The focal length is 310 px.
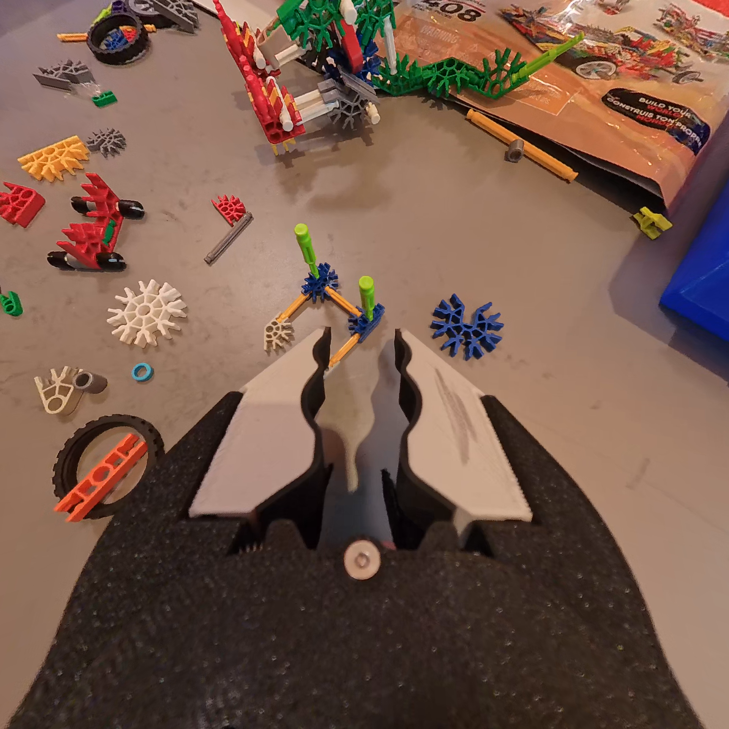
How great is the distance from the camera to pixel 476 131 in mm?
215

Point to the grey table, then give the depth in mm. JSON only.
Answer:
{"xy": [577, 403], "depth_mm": 157}

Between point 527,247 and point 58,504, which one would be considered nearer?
point 58,504

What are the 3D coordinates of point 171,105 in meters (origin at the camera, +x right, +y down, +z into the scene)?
(-0.138, -0.185, 0.218)

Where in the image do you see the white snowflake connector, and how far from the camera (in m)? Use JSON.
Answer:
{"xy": [145, 311], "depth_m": 0.168}

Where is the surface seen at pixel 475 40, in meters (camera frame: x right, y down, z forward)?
(0.079, -0.231, 0.218)

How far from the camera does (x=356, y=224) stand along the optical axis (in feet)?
0.623

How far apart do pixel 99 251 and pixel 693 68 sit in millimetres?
421

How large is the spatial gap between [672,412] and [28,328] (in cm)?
34.1

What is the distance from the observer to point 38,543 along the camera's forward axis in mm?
134

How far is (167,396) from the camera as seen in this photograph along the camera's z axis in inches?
6.10

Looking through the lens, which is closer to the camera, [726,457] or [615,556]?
[615,556]

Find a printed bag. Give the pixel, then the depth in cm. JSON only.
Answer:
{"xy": [572, 79], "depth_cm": 20.8}

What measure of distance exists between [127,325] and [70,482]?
77mm

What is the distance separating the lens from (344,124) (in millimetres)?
199

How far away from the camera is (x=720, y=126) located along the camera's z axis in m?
0.222

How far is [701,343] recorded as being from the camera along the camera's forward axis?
168mm

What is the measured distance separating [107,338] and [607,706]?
217 mm

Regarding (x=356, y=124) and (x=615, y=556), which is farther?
(x=356, y=124)

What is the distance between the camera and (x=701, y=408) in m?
0.157
